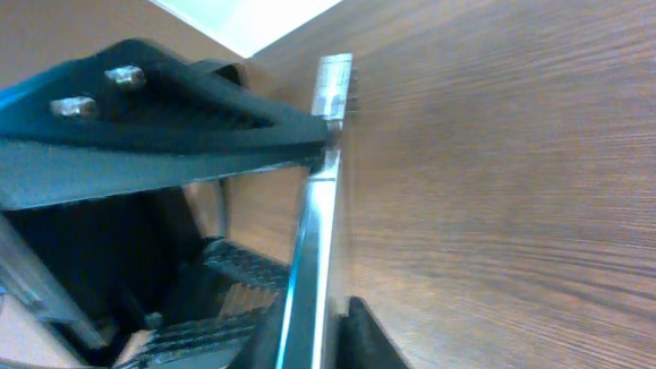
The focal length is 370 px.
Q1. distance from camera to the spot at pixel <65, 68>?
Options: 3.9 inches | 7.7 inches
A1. 3.9 inches

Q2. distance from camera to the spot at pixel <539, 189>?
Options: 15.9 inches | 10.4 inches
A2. 10.4 inches

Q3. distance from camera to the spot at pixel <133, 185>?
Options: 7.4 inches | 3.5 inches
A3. 3.5 inches

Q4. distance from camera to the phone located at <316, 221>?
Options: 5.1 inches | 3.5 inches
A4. 3.5 inches

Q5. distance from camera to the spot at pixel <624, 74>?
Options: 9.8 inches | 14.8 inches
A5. 9.8 inches

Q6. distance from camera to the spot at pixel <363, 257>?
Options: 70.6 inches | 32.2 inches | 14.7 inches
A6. 14.7 inches

